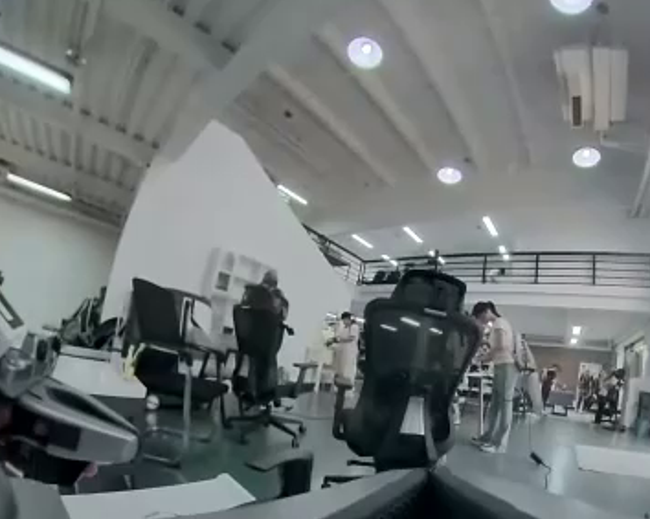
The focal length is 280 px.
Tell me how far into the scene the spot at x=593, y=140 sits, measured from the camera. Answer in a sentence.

The spot at x=593, y=140 has a depth from the camera of 3.92 m.

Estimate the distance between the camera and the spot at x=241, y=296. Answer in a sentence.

From the look of it, the spot at x=241, y=296 is 4.47 m from the camera.

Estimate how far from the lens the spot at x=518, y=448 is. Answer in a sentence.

From where the picture was taken, the spot at x=518, y=448 is about 1.95 m away.

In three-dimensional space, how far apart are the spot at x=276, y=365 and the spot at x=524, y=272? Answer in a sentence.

In the real scene, the spot at x=276, y=365 and the spot at x=524, y=272 are separated by 5.94 m, point to point.

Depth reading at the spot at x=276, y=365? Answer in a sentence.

The camera is separated from the spot at x=276, y=365 by 2.12 m.

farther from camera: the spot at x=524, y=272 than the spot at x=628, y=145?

yes

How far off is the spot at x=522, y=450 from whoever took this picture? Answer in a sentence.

From the lens, the spot at x=522, y=450 is about 1.89 m away.

